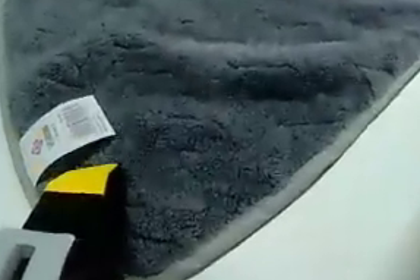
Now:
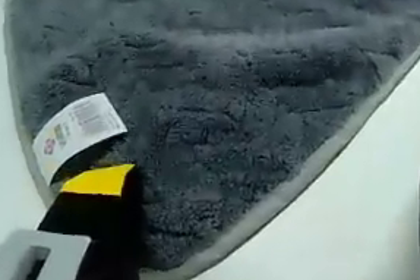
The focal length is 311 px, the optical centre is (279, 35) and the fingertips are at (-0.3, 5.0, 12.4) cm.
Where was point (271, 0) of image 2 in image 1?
[266, 12]
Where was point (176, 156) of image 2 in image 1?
[163, 161]
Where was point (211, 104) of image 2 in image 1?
[200, 112]
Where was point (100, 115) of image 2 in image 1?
[88, 117]
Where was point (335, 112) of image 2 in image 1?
[325, 127]
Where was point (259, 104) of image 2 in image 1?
[248, 115]
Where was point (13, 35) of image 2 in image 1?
[6, 35]
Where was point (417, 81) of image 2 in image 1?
[413, 95]
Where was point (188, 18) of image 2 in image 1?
[180, 26]
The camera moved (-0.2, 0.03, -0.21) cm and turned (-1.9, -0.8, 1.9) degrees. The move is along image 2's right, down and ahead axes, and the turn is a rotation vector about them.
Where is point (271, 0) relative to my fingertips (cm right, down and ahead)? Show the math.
Match in image 1: (266, 12)
Lens distortion: small
Without the rotation = (266, 12) rotated by (1.9, 0.8, -1.9) degrees = (269, 2)
Disparity in x = 269 - 271 = -2 px, too small to triangulate
Depth by eye ≈ 21.2 cm
Right of the camera = (x - centre x) * depth / focal length = (271 - 279) * 21.2 / 311 = -0.5 cm
Down from the camera = (y - centre y) * depth / focal length = (0 - 35) * 21.2 / 311 = -2.4 cm
From the fingertips = (right, down, depth) - fingertips = (-0.5, -2.4, 21.2) - (-0.3, 5.0, 12.4) = (-0.2, -7.4, 8.8) cm
Between the fingers? no
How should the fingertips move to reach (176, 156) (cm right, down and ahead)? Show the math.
Match in image 1: (163, 161)
Lens distortion: too large to triangulate
Depth by eye ≈ 12.7 cm
Right of the camera ≈ -4.6 cm
Down from the camera ≈ 5.4 cm
From the fingertips = (right, down, depth) - fingertips = (-4.6, 5.4, 12.7) - (-0.3, 5.0, 12.4) = (-4.3, 0.4, 0.3) cm
Between the fingers? maybe
